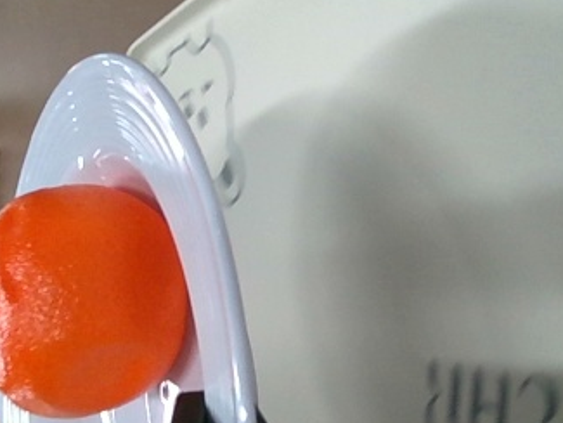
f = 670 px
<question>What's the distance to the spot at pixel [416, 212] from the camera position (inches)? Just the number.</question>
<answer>9.8</answer>
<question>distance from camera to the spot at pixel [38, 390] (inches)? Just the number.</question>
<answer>7.0</answer>
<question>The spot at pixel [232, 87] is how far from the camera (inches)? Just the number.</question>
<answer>13.5</answer>
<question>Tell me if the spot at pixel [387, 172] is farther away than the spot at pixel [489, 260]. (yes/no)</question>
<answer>Yes</answer>
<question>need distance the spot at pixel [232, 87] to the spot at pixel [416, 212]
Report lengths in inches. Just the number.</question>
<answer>5.4</answer>
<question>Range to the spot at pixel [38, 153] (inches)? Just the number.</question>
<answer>9.8</answer>
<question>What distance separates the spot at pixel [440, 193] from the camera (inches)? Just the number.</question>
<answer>9.3</answer>
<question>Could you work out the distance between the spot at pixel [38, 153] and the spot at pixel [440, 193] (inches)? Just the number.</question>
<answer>5.8</answer>
